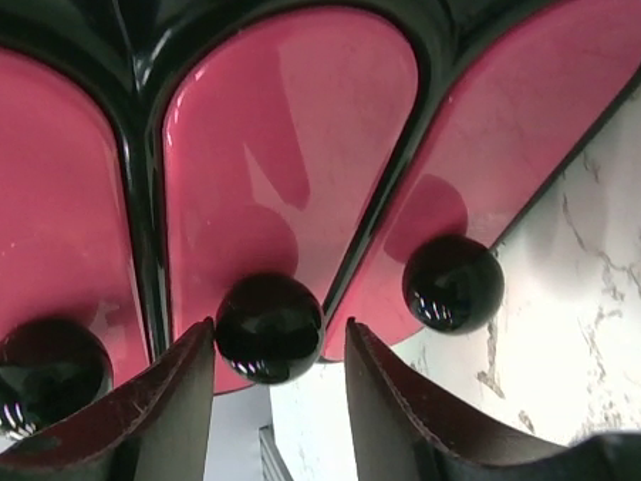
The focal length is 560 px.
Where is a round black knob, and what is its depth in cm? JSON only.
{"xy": [269, 332], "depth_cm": 14.4}
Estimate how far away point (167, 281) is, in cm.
14.1
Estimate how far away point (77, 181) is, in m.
0.098
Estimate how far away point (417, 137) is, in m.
0.121
